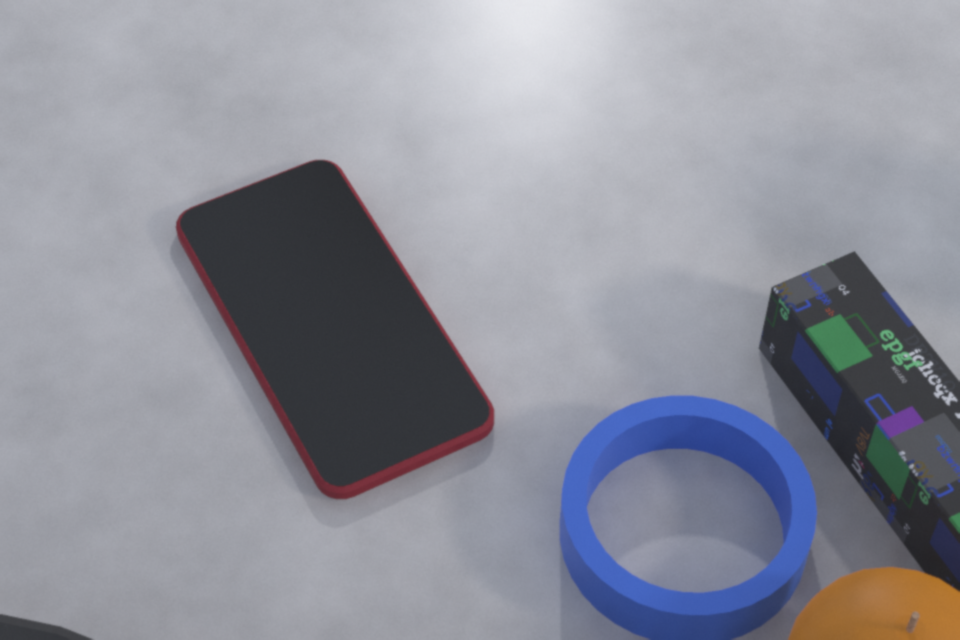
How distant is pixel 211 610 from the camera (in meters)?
0.709

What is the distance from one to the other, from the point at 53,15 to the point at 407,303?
240 mm

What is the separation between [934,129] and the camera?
0.851 metres

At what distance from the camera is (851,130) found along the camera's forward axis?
2.791 feet

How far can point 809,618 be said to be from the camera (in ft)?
2.137

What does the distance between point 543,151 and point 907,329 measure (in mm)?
190

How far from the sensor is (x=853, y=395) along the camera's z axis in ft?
2.353

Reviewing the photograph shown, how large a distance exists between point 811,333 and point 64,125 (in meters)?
0.343

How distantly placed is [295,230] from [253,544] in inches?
5.74

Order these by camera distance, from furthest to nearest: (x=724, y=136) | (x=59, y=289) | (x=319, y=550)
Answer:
(x=724, y=136) > (x=59, y=289) > (x=319, y=550)

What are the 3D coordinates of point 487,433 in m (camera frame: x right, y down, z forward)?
(0.003, 0.044, 0.752)

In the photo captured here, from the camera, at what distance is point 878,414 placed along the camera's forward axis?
0.711m

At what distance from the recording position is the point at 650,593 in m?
0.688

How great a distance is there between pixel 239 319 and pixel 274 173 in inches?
3.36

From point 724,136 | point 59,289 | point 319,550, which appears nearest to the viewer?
point 319,550

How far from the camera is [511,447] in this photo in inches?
29.61

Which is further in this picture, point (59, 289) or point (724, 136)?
point (724, 136)

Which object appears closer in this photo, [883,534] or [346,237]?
[883,534]

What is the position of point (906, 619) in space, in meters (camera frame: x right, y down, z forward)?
(0.140, 0.099, 0.633)

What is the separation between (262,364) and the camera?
0.765 meters

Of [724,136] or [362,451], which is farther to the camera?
[724,136]

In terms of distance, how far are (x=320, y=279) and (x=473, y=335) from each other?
0.067 metres

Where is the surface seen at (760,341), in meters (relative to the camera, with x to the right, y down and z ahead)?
(0.113, 0.009, 0.775)
